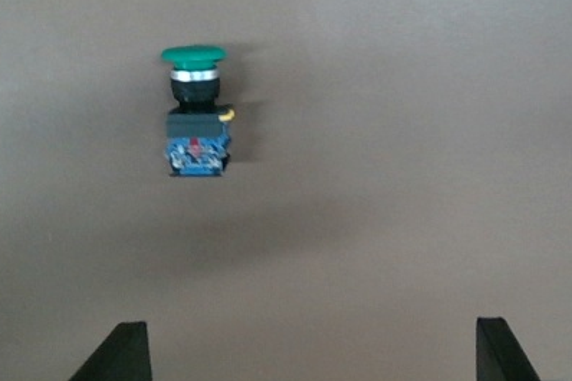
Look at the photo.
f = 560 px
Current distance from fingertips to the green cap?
It's 209 mm.
